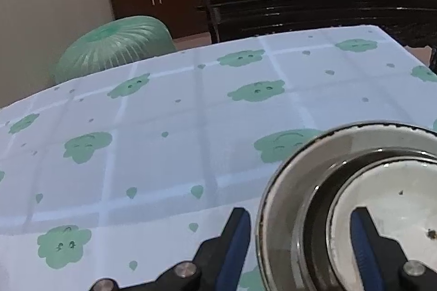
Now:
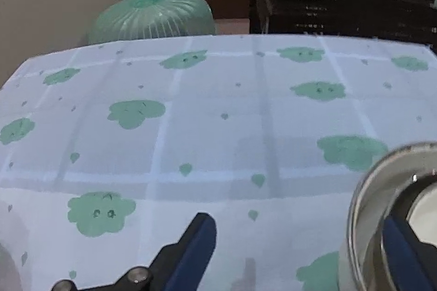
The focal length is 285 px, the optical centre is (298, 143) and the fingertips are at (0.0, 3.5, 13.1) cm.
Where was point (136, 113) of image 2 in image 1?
[86, 146]
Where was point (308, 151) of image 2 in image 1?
[245, 155]
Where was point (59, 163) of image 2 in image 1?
[26, 206]
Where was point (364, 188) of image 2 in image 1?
[277, 183]
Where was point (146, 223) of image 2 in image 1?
[100, 249]
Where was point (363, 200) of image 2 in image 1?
[278, 196]
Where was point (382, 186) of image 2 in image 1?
[302, 178]
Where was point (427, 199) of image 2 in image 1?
[356, 185]
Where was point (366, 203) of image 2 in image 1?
[284, 200]
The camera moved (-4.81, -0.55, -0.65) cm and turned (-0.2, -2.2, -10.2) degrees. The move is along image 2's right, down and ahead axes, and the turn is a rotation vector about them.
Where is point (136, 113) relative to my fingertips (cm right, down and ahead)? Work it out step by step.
Same point in image 1: (86, 146)
Lens distortion: too large to triangulate
Depth ≈ 26.9 cm
Right of the camera ≈ -17.4 cm
Down from the camera ≈ -3.3 cm
Offset = (right, down, depth) - fingertips = (-17.4, -3.3, 26.9) - (0.0, 3.5, 13.1) = (-17.4, -6.8, 13.8) cm
Would closing now pinch that exact spot? no
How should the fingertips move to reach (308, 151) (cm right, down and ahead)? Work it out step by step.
Same point in image 1: (245, 155)
Lens distortion: small
With the camera's turn undone = (245, 155) rotated by (0.2, 2.2, 10.2) degrees = (255, 145)
Parallax in x = 255 - 308 = -53 px
Pixels from centre = 255 - 298 = -43 px
Depth = (focal length · move right - pixels from centre · move ahead) / parallax = (285 · (-4.81) - (-43) · (-0.65)) / (-53) = (-1370.85 - 27.95) / (-53) = -1398.8 / (-53) = 26.4 cm
Right of the camera = (x - centre x) · depth / focal length = (308 - 298) · 26.4 / 285 = 0.9 cm
Down from the camera = (y - centre y) · depth / focal length = (151 - 143) · 26.4 / 285 = 0.7 cm
Offset = (right, down, depth) - fingertips = (0.9, 0.7, 26.4) - (0.0, 3.5, 13.1) = (0.9, -2.8, 13.3) cm
Would closing now pinch that exact spot? no
